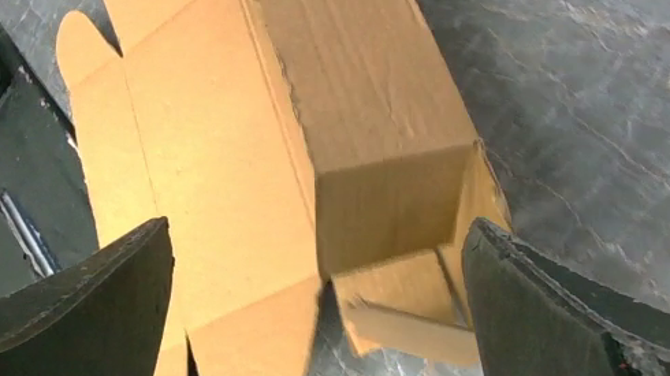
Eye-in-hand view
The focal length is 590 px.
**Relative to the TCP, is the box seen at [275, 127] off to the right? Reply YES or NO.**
NO.

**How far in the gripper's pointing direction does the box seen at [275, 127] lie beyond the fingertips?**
11.9 centimeters.

